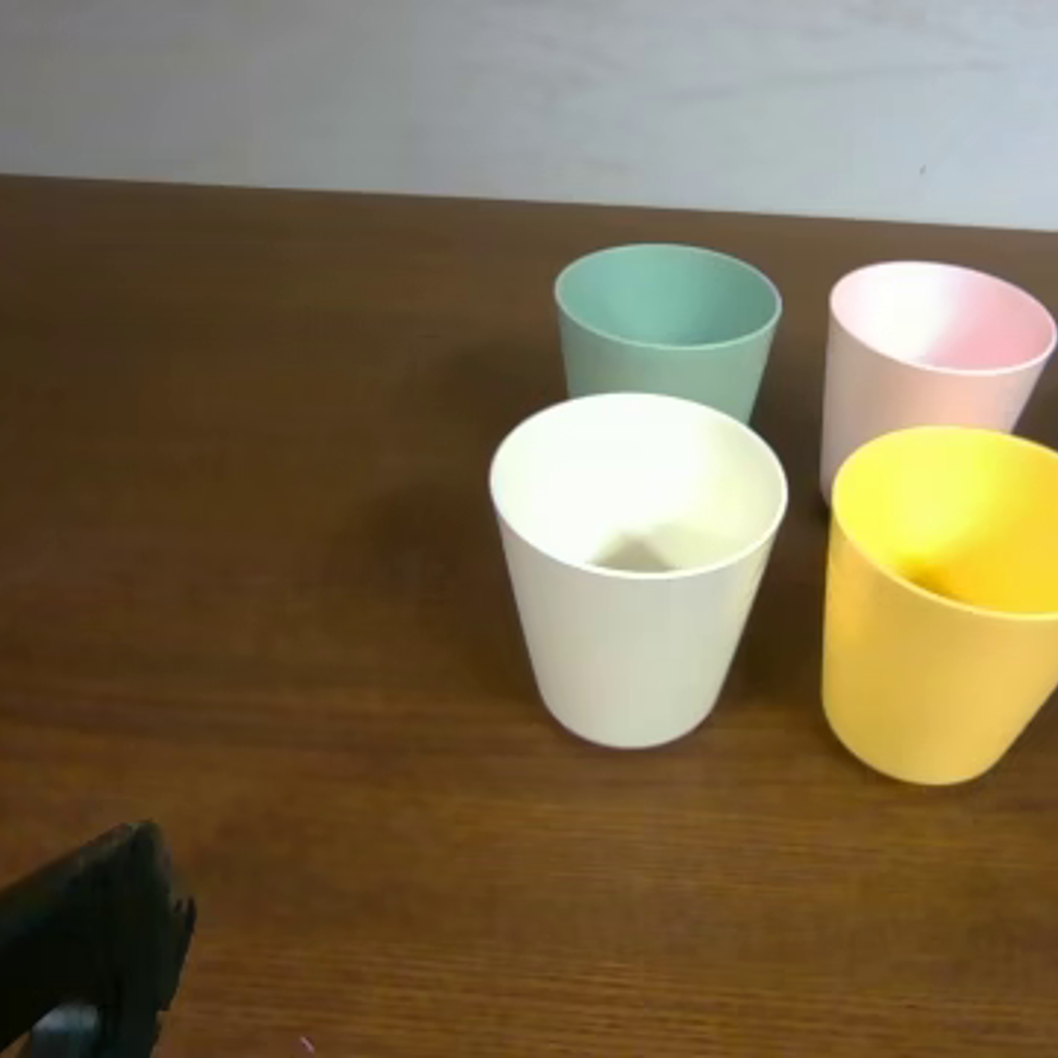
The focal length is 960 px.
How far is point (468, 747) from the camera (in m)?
0.287
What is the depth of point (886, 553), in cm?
29.2
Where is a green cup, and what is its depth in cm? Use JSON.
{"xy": [665, 307], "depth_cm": 36.6}
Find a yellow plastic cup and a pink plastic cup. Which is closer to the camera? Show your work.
Yellow plastic cup: pixel (985, 539), depth ≈ 28.7 cm
Pink plastic cup: pixel (941, 339), depth ≈ 36.1 cm
Compare the depths: 28.7 < 36.1
Answer: yellow plastic cup
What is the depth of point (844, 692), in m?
0.275
